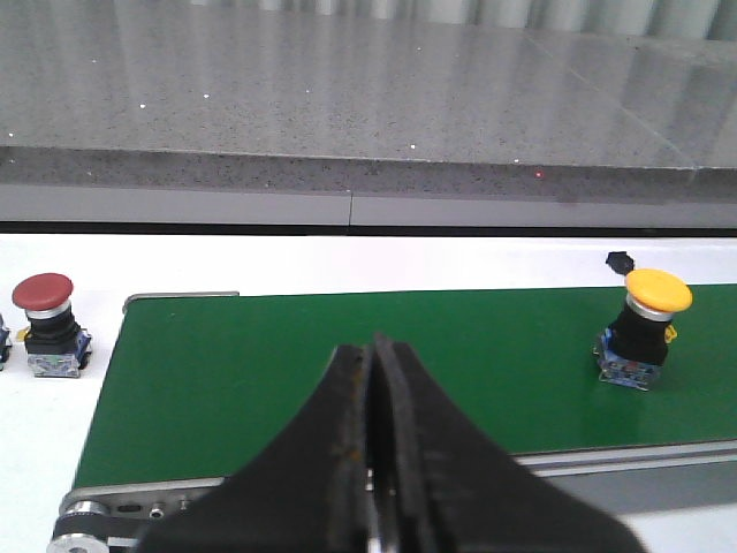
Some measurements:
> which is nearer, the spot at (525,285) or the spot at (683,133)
Looks like the spot at (525,285).
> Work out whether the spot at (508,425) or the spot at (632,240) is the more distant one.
The spot at (632,240).
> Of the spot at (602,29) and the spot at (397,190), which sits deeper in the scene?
I'd go with the spot at (602,29).
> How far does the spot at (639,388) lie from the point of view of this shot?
Around 37.6 cm.
